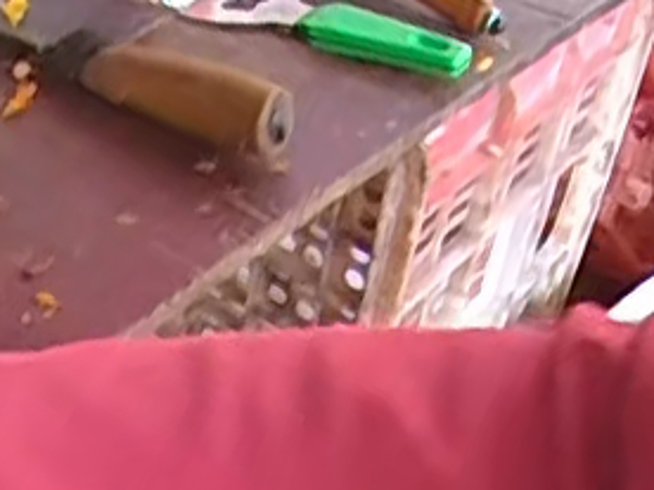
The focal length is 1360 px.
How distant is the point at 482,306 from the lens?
2.929ft

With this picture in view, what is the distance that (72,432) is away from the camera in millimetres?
260

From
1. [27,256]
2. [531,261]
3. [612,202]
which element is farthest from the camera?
[612,202]

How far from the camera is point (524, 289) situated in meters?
0.944

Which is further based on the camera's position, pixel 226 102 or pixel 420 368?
pixel 226 102

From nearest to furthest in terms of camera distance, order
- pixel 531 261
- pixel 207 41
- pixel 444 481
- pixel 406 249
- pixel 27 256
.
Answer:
pixel 444 481 < pixel 27 256 < pixel 207 41 < pixel 406 249 < pixel 531 261

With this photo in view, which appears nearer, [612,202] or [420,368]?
[420,368]

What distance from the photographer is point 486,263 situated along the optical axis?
85.1 cm

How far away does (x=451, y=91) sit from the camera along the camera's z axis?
1.962 ft

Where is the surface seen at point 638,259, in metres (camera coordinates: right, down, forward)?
(0.261, 0.012, 1.155)

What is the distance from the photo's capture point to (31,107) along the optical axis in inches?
22.31

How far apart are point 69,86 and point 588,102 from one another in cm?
38.4

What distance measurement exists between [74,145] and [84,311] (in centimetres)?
9.9

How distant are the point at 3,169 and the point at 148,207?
6.2 centimetres

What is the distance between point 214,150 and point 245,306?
0.253 m

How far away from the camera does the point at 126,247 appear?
0.494 metres

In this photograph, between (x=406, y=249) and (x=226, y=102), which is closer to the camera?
(x=226, y=102)

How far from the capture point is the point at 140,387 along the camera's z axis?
0.271m

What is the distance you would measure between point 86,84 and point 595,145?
0.432m

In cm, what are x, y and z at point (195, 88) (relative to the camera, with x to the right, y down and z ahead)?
(-5.2, -6.2, 53.6)

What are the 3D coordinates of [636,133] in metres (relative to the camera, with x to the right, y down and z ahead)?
(0.255, -0.092, 1.136)

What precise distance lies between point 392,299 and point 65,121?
0.227m

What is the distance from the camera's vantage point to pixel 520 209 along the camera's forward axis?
83.1 cm
